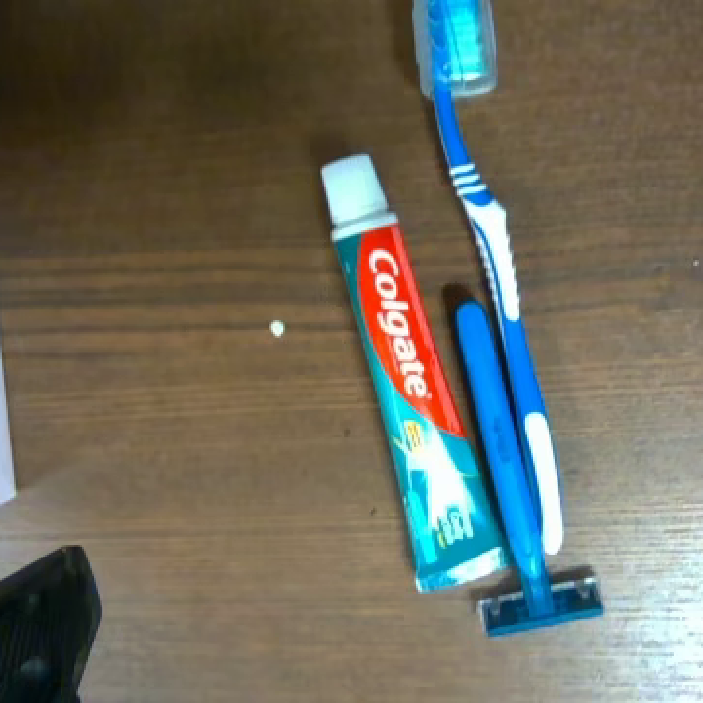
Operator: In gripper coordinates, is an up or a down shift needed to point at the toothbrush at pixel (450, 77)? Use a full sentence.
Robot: For pointing at the toothbrush at pixel (450, 77), the required vertical shift in gripper coordinates is up.
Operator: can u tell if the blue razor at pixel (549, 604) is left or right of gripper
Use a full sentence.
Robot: The blue razor at pixel (549, 604) is positioned to the gripper's right.
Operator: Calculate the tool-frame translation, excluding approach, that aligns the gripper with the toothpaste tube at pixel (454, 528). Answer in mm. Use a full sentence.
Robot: Aligning the claw with the toothpaste tube at pixel (454, 528) in the gripper frame takes 18 mm to the right and 70 mm down.
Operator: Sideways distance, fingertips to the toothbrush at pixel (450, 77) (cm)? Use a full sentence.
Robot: Taken left-right from the claw, the toothbrush at pixel (450, 77) is located 1.5 cm to the right.
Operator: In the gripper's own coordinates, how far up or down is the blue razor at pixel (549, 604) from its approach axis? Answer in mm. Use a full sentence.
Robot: In the gripper's own frame, the vertical correction needed to align with the blue razor at pixel (549, 604) is 97 mm down.
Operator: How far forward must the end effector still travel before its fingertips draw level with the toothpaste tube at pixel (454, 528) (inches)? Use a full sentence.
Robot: The axial distance from the jaws to the toothpaste tube at pixel (454, 528) is 3.7 in.
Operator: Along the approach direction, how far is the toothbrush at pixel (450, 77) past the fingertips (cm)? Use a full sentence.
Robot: The forward distance from the fingertips along the tool axis to the toothbrush at pixel (450, 77) is 13.8 cm.
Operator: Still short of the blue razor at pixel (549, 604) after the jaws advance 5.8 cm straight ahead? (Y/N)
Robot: Y.
